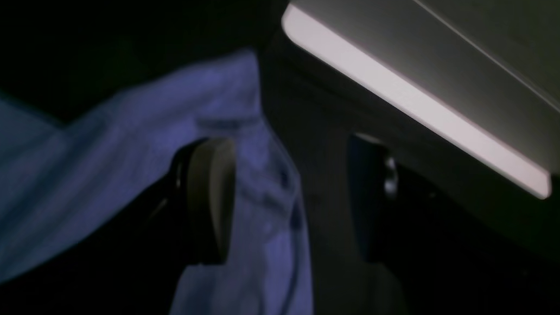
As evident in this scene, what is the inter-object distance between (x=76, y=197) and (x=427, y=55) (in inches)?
16.56

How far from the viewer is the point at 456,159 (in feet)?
1.444

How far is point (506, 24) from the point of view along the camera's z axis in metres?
0.320

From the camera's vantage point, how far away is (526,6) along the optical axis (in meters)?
0.298

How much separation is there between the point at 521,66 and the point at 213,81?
14.52 inches

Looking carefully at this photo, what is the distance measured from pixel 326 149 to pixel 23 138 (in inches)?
10.93

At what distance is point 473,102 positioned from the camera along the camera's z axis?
42.5 cm

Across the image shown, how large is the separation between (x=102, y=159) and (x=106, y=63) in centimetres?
9.6

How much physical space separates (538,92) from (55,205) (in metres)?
0.539

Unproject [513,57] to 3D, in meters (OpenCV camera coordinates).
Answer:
(0.281, -0.120, 0.349)

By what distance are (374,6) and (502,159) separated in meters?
0.334

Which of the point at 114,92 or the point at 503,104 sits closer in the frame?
the point at 114,92

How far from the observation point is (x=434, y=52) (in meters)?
0.382

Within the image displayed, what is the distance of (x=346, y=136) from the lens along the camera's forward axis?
0.370 meters

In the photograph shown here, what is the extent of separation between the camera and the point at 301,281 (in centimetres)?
28.7

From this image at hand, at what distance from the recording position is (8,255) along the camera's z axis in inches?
8.02

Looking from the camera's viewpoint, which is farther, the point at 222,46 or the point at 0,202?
the point at 222,46

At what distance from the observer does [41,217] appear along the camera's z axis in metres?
0.218

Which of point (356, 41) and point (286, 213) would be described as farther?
point (356, 41)

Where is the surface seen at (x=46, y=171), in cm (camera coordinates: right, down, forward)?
(-17.6, 1.1, 22.8)

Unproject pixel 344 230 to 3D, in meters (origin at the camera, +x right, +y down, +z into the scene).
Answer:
(0.072, 0.080, 0.326)

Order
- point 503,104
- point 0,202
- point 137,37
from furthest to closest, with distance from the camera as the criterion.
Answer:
point 503,104 → point 137,37 → point 0,202

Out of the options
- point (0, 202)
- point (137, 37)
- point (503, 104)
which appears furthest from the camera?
point (503, 104)
